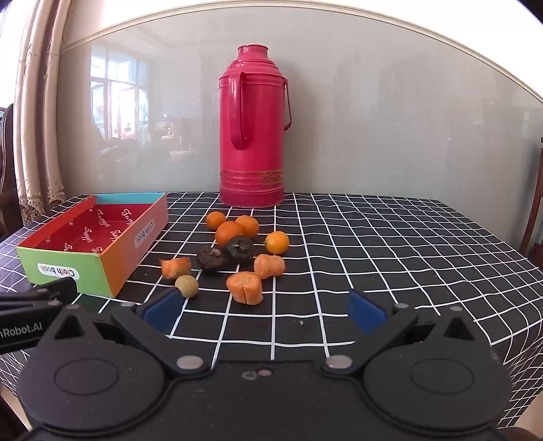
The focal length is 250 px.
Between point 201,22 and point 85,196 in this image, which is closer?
point 201,22

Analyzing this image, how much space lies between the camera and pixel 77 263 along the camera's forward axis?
0.704 feet

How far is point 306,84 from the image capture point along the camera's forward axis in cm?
55.4

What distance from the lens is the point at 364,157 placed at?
619 millimetres

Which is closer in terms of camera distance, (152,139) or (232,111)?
(232,111)

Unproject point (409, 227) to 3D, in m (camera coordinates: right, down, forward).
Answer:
(0.285, -0.006, 0.442)

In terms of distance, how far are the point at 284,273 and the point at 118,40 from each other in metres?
0.789

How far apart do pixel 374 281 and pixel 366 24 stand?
664 mm

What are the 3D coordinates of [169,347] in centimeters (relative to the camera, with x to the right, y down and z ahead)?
(-2.6, 3.2, 6.1)

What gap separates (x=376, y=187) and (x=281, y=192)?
11.44 inches

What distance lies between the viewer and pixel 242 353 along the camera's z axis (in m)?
0.189

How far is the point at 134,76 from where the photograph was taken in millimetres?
541

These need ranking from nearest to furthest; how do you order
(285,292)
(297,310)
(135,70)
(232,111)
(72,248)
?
(297,310)
(285,292)
(72,248)
(232,111)
(135,70)

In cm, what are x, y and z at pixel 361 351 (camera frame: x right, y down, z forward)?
(2.6, 3.2, 5.9)

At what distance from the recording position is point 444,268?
0.298 metres

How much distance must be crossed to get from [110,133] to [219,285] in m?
0.622

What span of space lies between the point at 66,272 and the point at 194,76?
0.558 meters

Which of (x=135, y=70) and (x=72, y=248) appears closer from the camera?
(x=72, y=248)

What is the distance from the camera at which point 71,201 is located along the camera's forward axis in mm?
562

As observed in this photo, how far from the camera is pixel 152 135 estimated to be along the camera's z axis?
608mm

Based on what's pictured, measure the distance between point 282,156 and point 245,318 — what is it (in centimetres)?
39.2

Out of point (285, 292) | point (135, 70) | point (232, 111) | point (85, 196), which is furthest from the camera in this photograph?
point (85, 196)

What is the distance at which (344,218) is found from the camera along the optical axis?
1.564 ft
